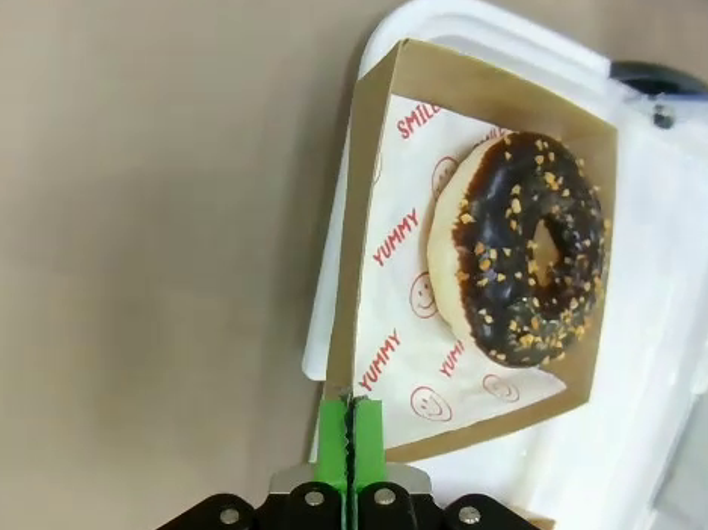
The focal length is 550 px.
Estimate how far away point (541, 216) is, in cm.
18.4
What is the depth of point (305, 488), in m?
0.10
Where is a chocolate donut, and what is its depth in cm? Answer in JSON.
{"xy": [497, 266], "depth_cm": 17.5}
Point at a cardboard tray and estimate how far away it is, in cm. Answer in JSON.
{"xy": [369, 168], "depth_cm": 15.0}
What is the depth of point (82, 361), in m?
0.23
